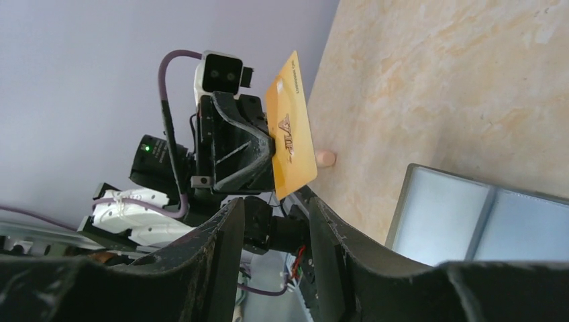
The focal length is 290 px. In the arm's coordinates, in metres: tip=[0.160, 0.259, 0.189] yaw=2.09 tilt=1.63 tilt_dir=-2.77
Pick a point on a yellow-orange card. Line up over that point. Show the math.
Yellow-orange card: pixel (295, 170)
Spot straight below the gripper: (523, 268)
Gap right in the image ~ -0.002 m
Gap up in the image ~ 0.031 m
Image right, in the arm's axes = (cos(yaw), sin(yaw)) = (cos(2.09), sin(2.09)) = (-0.496, 0.868)
Image up, in the arm's axes = (-sin(yaw), cos(yaw)) = (-0.868, -0.496)
Move = gap right * image right + gap up * image up = -0.002 * (-0.496, 0.868) + 0.031 * (-0.868, -0.496) = (-0.026, -0.017) m
New position = tip + move = (0.160, 0.259) + (-0.026, -0.017) = (0.134, 0.242) m
Distance to move = sqrt((-0.026)**2 + (-0.017)**2) = 0.031 m
Lined up before moving (within 0.02 m)? 0.031 >= 0.02, so no
